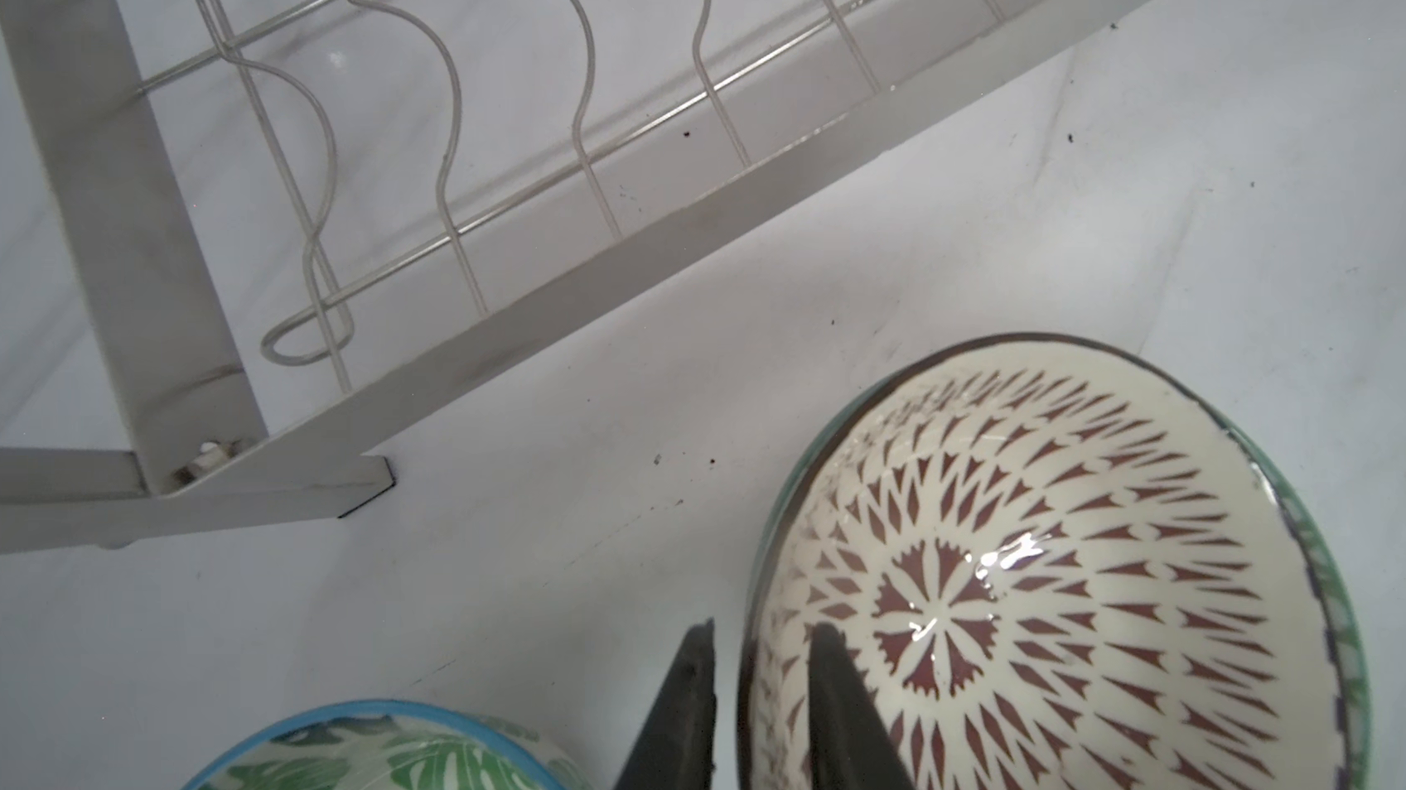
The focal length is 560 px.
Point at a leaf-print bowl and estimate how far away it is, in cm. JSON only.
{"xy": [362, 788], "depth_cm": 14.5}
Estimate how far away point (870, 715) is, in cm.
7.3
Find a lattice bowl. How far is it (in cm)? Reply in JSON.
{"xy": [1050, 606], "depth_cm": 13.1}
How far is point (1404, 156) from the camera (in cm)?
17.9
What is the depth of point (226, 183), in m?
0.190
